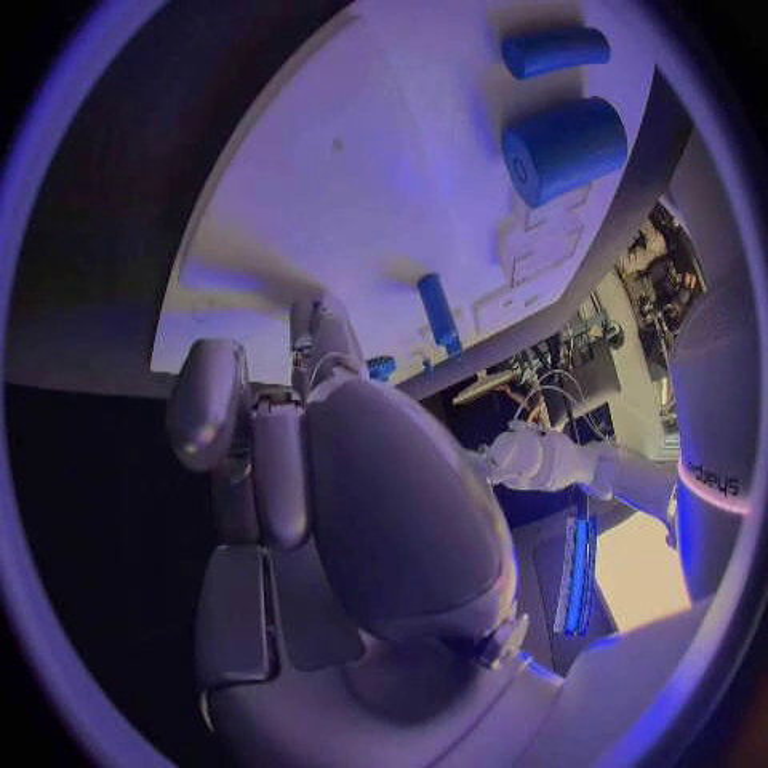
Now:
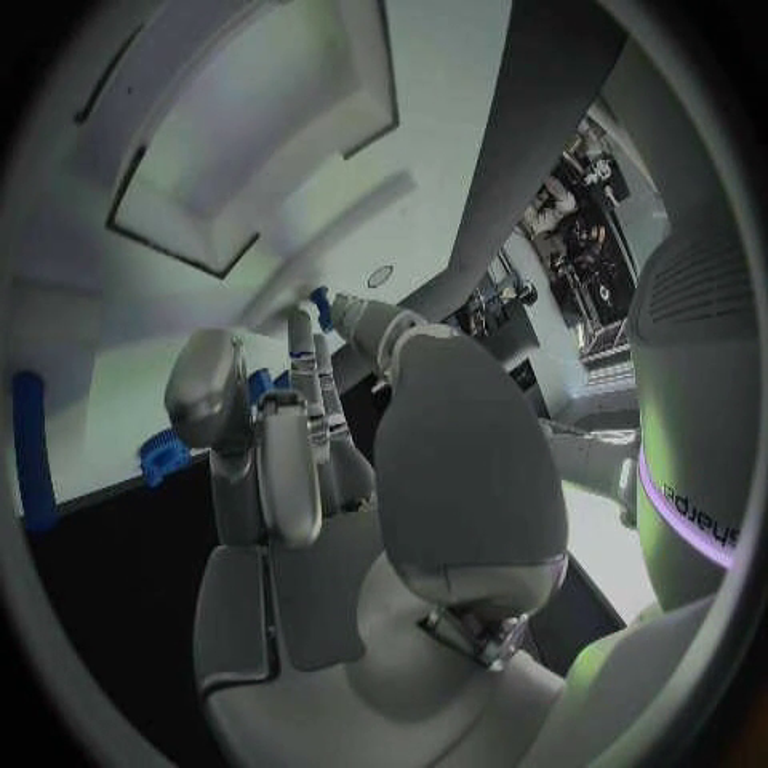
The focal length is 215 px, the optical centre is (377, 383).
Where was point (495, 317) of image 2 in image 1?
[581, 353]
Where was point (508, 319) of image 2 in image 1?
[592, 357]
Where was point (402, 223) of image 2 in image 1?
[549, 275]
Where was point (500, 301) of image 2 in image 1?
[587, 338]
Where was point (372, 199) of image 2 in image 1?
[544, 265]
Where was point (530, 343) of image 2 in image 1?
[611, 388]
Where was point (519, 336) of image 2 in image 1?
[600, 379]
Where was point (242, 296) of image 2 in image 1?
[486, 291]
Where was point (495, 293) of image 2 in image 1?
[583, 329]
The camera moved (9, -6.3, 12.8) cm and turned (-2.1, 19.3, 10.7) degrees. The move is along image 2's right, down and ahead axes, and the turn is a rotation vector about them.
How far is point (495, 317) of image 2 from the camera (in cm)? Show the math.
Match in image 1: (581, 353)
Lens distortion: too large to triangulate
Estimated depth ≈ 143.1 cm
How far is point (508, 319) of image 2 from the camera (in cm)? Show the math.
Match in image 1: (592, 357)
Lens distortion: too large to triangulate
Estimated depth ≈ 139.0 cm
